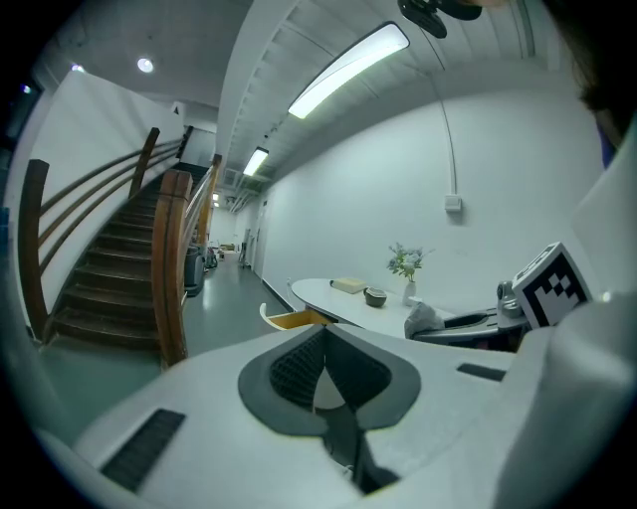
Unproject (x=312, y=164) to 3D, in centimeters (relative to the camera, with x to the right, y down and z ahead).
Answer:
(-12.6, -121.3, 188.0)

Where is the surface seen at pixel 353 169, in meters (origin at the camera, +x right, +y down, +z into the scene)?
(0.304, -0.779, 1.279)

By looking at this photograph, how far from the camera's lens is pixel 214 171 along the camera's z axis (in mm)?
2139

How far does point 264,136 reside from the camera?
6.535 feet

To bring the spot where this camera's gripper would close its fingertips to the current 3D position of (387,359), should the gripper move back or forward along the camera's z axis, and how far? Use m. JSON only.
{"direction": "back", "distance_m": 0.051}

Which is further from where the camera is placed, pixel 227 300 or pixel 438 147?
pixel 227 300

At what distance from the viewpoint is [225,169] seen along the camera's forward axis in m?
2.879

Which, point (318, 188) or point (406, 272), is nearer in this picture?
point (406, 272)

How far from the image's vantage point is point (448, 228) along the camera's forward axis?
2.231 feet

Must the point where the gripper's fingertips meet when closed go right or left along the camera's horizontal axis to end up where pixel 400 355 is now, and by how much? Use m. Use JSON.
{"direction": "right", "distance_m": 0.030}

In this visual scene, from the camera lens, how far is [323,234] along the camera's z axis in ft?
5.014

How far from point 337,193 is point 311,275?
91.8 cm

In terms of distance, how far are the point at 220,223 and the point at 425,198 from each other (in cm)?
514.9

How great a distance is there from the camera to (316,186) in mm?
1740

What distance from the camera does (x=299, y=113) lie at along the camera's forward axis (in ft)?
3.727

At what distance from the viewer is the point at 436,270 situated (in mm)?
715

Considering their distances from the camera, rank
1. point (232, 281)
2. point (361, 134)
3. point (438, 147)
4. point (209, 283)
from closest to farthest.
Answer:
1. point (438, 147)
2. point (361, 134)
3. point (209, 283)
4. point (232, 281)

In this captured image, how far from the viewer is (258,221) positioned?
368.9 centimetres

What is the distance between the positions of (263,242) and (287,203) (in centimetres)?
120.9

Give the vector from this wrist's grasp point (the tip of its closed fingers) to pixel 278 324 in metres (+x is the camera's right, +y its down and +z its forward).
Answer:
(-0.218, 0.299, 0.568)

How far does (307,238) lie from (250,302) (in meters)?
1.264

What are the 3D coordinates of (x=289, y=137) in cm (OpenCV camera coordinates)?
(-50.3, -181.1, 198.9)

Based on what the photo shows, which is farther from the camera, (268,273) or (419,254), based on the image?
(268,273)

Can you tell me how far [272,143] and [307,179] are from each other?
1091 mm

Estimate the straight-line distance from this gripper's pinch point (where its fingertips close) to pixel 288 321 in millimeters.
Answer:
697

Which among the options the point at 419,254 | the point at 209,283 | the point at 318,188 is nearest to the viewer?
the point at 419,254

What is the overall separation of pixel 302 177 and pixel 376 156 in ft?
4.172
